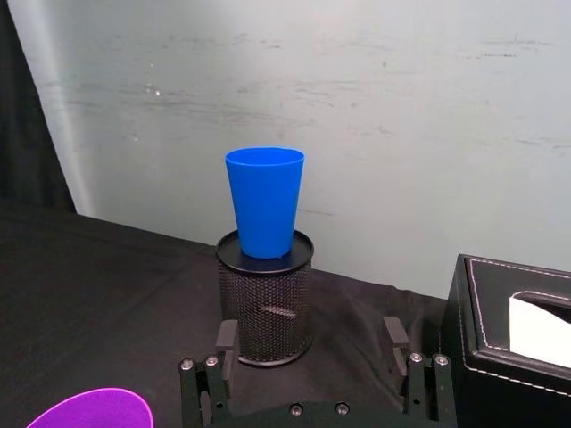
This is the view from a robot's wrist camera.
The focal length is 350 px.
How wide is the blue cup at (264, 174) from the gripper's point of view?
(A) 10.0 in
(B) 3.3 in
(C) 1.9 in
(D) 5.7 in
C
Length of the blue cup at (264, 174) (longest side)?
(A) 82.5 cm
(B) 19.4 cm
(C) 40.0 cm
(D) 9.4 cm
D
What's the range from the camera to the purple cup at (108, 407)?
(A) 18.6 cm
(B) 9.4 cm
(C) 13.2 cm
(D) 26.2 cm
A
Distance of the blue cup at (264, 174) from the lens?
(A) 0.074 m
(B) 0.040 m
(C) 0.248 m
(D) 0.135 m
C
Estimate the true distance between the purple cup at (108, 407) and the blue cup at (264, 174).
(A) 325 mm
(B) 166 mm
B
